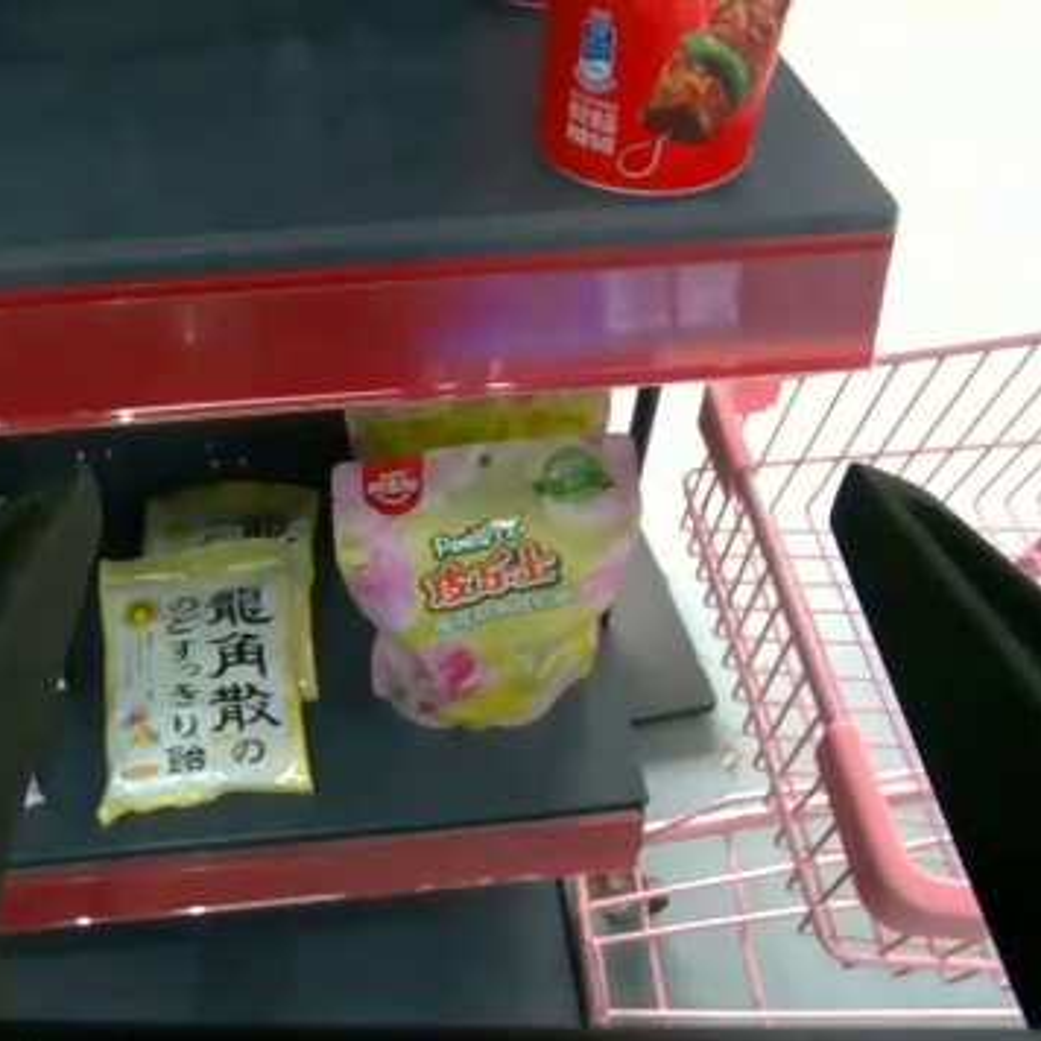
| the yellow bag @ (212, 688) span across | 13cm |
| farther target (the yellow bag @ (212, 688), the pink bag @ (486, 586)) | the yellow bag |
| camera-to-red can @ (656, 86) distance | 27cm |
